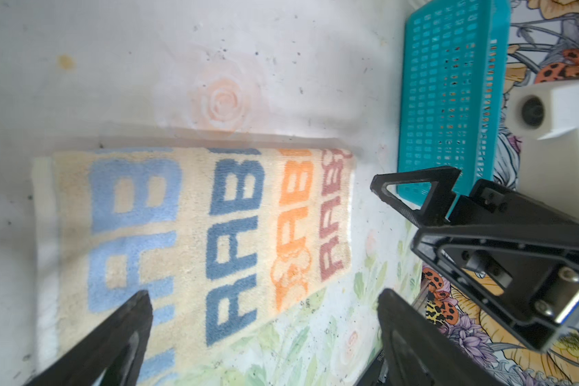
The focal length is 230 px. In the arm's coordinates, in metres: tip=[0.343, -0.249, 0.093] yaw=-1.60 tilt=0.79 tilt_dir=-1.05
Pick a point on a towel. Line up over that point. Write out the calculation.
Towel: at (218, 228)
Going straight down, the gripper lands at: (194, 253)
Gap right in the image ≈ 0.016 m
Gap up in the image ≈ 0.011 m
Image right, in the arm's axes = (cos(yaw), sin(yaw)) = (cos(-1.60), sin(-1.60)) = (-0.029, -1.000)
Image up, in the arm's axes = (-sin(yaw), cos(yaw)) = (1.000, -0.029)
Move = gap right * image right + gap up * image up = 0.016 * (-0.029, -1.000) + 0.011 * (1.000, -0.029) = (0.011, -0.016) m
Goal = tip + move = (0.343, -0.249) + (0.011, -0.016) = (0.354, -0.265) m
Length of the move = sqrt(0.011^2 + (-0.016)^2) = 0.019 m
Lined up already (within 0.02 m)? 0.019 < 0.02, so yes
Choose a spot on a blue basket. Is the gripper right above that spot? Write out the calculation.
Blue basket: at (457, 31)
Going straight down, the gripper lands at: (194, 253)
Gap right in the image ≈ 0.346 m
Gap up in the image ≈ 0.208 m
Image right, in the arm's axes = (cos(yaw), sin(yaw)) = (cos(-1.60), sin(-1.60)) = (-0.029, -1.000)
Image up, in the arm's axes = (-sin(yaw), cos(yaw)) = (1.000, -0.029)
Move = gap right * image right + gap up * image up = 0.346 * (-0.029, -1.000) + 0.208 * (1.000, -0.029) = (0.198, -0.352) m
Goal = tip + move = (0.343, -0.249) + (0.198, -0.352) = (0.541, -0.601) m
Length of the move = sqrt(0.198^2 + (-0.352)^2) = 0.404 m
Lined up (within 0.02 m)? 0.404 >= 0.02, so no
